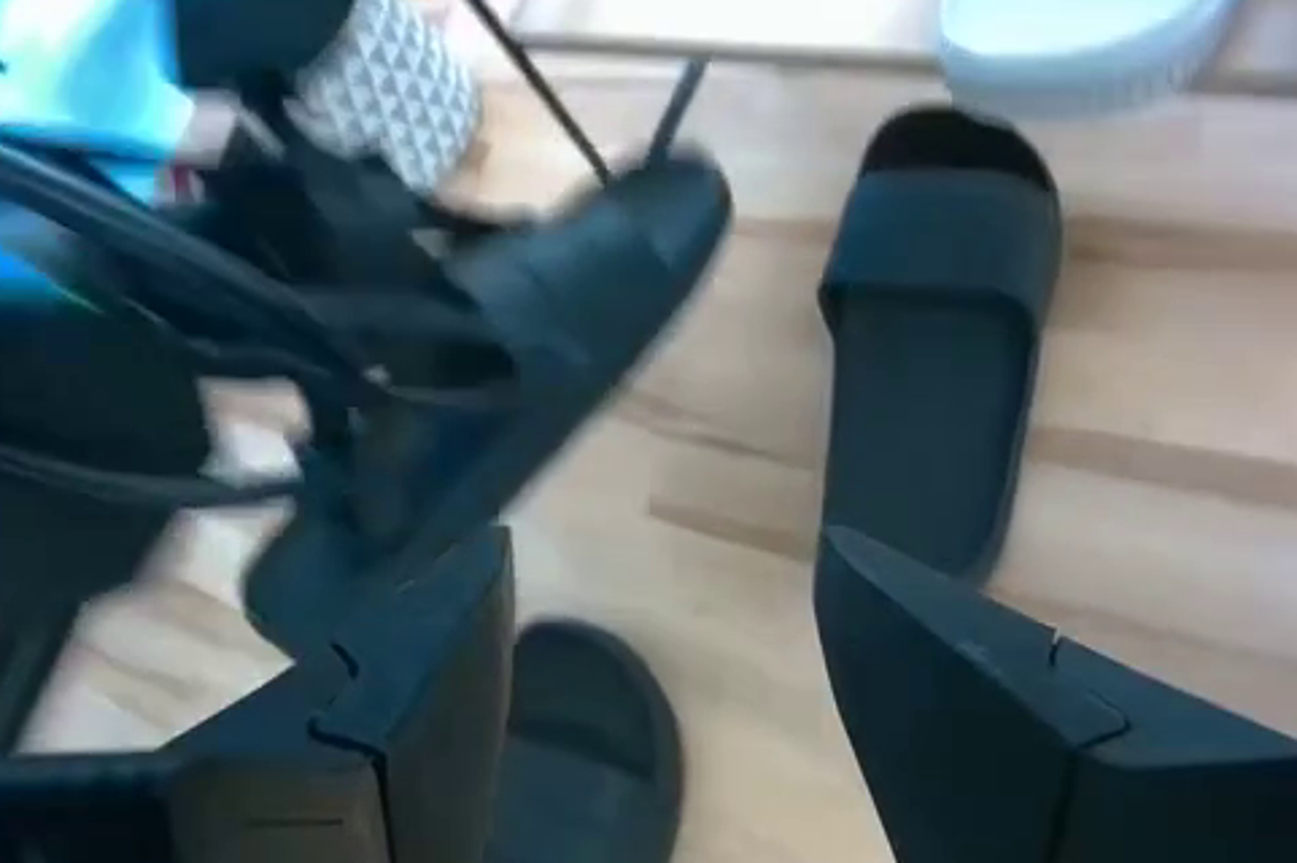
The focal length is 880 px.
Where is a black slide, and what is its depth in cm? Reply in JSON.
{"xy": [945, 260], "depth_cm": 36.8}
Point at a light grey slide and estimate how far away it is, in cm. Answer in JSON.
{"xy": [1088, 14], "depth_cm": 25.1}
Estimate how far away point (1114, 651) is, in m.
0.34
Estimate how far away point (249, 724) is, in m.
0.06
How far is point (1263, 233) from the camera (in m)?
0.37
